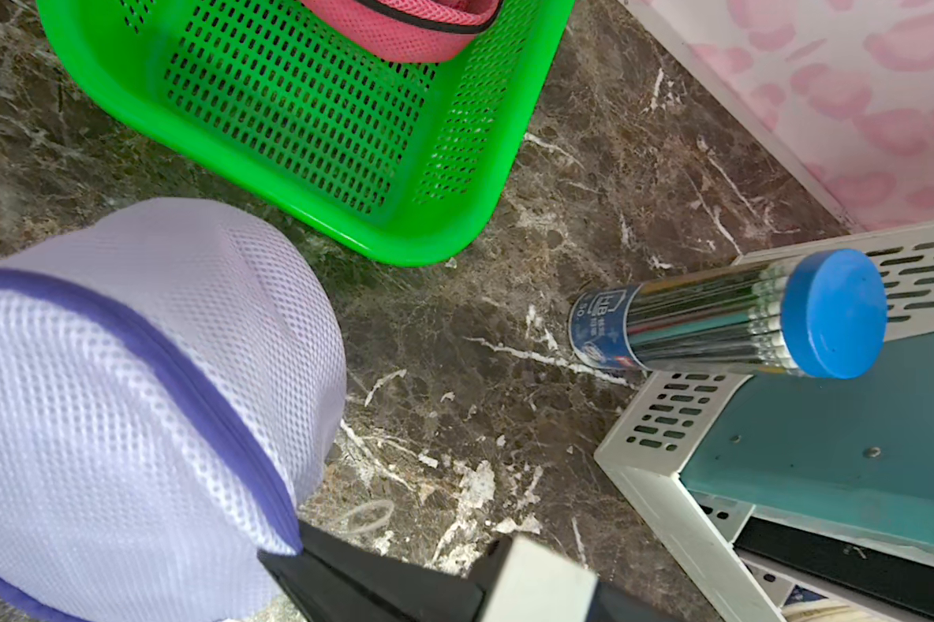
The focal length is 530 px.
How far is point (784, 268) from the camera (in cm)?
30.3
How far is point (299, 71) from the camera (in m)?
0.384
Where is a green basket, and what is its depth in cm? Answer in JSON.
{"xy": [373, 146], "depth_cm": 40.4}
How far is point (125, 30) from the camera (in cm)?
32.3
